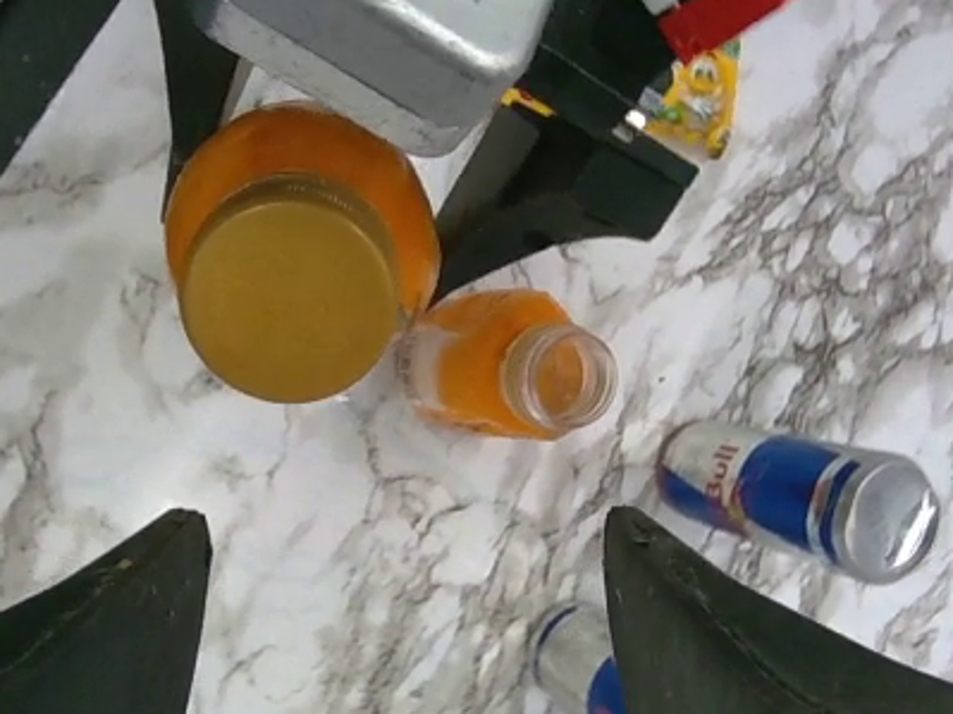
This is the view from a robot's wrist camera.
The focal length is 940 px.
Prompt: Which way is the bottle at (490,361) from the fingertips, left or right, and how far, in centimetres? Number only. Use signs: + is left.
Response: -2.6

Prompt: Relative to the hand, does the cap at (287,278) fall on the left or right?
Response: left

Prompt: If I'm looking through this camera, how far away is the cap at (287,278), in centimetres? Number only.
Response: 16.6

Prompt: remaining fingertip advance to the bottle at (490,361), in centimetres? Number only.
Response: 15.8

